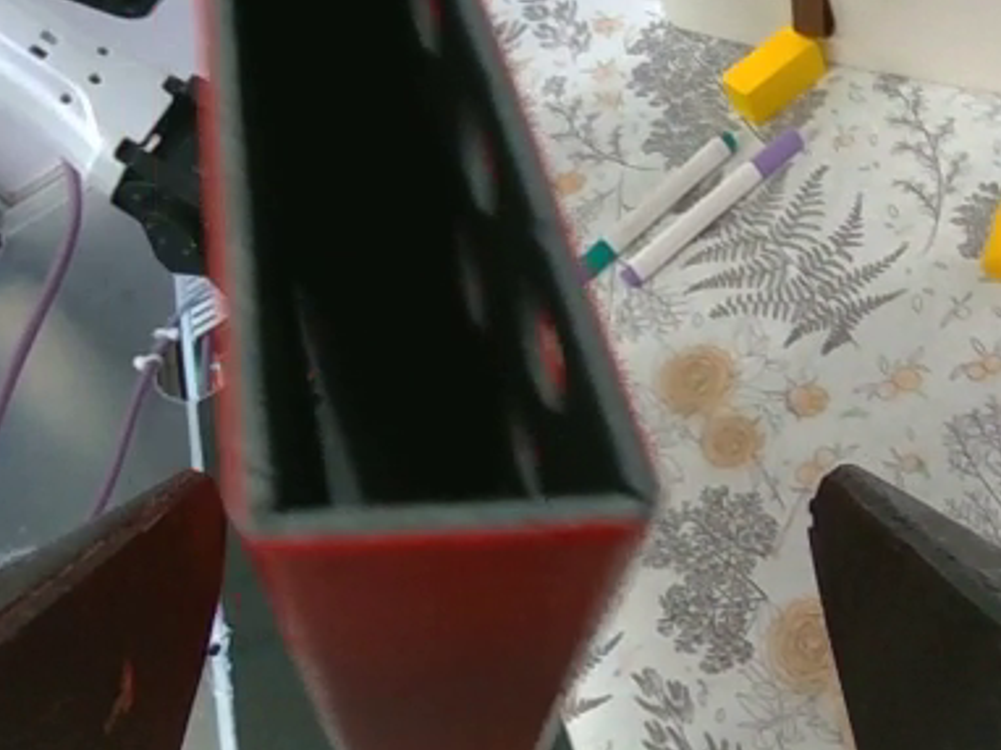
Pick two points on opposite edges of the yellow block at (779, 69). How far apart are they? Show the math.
Physical span ≈ 5.5 cm
Edges: (735, 104), (816, 42)
Apparent span = √((816 - 735)² + (104 - 42)²) = 102 px
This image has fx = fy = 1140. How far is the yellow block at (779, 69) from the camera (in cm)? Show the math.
Distance from the camera = focal length · physical span / apparent span = 1140 · 5.5 / 102 = 61.5 cm
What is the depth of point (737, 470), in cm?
51.2
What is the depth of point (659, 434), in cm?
54.2
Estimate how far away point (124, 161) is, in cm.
58.1
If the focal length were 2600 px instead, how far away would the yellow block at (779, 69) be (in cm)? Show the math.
Distance from the camera = focal length · physical span / apparent span = 2600 · 5.5 / 102 = 140.2 cm
